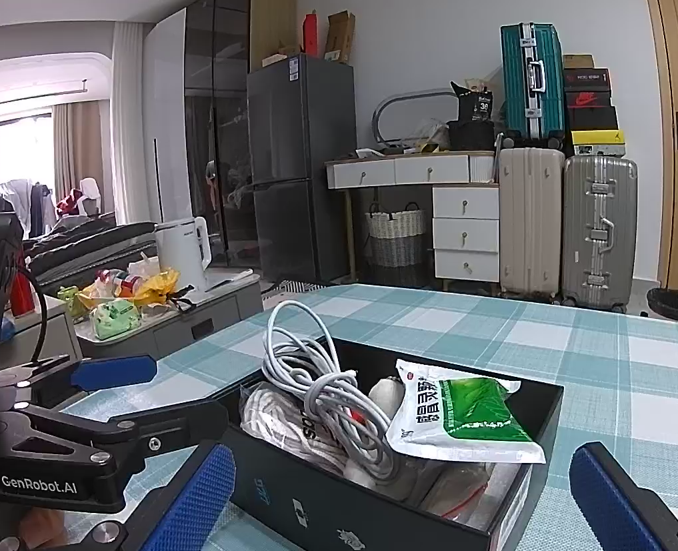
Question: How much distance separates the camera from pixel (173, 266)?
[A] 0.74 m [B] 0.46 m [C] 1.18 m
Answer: C

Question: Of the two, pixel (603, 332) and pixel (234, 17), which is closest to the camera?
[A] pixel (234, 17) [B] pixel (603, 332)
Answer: B

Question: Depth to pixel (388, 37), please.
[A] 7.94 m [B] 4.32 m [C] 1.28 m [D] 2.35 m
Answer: D

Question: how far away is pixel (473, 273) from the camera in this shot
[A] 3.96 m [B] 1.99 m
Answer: B

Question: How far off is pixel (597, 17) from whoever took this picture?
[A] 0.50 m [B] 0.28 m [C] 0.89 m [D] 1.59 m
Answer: D

